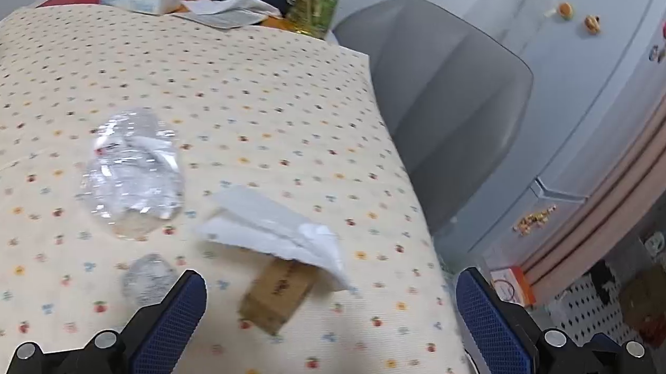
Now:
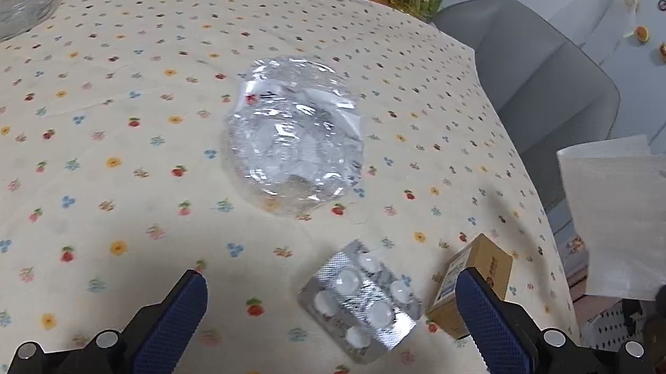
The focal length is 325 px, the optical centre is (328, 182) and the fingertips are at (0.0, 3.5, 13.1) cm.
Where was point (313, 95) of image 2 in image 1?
[142, 142]
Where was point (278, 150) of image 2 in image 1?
[118, 189]
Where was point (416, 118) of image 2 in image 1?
[269, 138]
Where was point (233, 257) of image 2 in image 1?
[87, 272]
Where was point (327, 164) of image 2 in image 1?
[153, 196]
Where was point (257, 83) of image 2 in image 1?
[104, 137]
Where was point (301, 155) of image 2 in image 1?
[135, 191]
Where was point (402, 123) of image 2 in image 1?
[250, 146]
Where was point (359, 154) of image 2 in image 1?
[179, 184]
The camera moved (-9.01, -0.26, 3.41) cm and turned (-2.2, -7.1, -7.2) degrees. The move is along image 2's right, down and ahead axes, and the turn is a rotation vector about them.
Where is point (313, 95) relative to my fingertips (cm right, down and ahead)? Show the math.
Same point in image 1: (142, 142)
Lens distortion: too large to triangulate
Estimated depth ≈ 17.4 cm
Right of the camera ≈ -0.9 cm
Down from the camera ≈ -4.8 cm
Offset = (right, down, depth) − fingertips = (-0.9, -4.8, 17.4) − (0.0, 3.5, 13.1) = (-0.9, -8.3, 4.3) cm
Between the fingers? no
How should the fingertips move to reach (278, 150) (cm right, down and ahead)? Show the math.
Same point in image 1: (118, 189)
Lens distortion: too large to triangulate
Estimated depth ≈ 16.4 cm
Right of the camera = (x − centre x) × depth ÷ focal length = (278 − 328) × 16.4 ÷ 325 = -2.5 cm
Down from the camera = (y − centre y) × depth ÷ focal length = (150 − 182) × 16.4 ÷ 325 = -1.6 cm
Offset = (right, down, depth) − fingertips = (-2.5, -1.6, 16.4) − (0.0, 3.5, 13.1) = (-2.5, -5.1, 3.3) cm
Between the fingers? no
